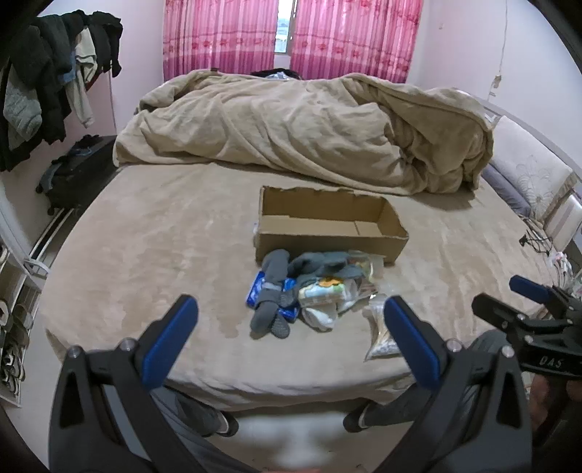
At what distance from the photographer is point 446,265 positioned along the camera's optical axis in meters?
0.399

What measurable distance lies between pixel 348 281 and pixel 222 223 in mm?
256

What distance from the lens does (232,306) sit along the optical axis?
0.298 m

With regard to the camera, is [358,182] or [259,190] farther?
[358,182]

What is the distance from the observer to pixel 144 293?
0.936 ft

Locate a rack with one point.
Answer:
(38, 265)

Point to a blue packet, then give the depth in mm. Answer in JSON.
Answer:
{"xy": [255, 291], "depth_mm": 302}

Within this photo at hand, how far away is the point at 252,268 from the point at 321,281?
0.118 metres

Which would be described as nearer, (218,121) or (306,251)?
(306,251)

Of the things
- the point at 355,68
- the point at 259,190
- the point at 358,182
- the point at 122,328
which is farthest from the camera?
the point at 355,68

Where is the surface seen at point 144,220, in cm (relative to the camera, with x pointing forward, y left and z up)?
(38.6, 29.6, 3.1)

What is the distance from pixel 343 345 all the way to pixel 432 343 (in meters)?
0.242

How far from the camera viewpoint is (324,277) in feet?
0.935

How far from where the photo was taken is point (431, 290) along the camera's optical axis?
35.3 centimetres

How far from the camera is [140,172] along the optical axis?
517mm

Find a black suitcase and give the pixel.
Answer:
(73,178)

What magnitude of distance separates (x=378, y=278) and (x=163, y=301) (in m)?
0.334

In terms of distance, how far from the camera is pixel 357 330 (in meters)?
0.296

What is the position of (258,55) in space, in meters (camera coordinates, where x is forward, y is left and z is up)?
(1.945, 0.354, 2.080)

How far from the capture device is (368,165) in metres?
0.526

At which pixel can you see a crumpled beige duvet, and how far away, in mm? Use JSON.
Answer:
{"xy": [309, 127], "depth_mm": 510}
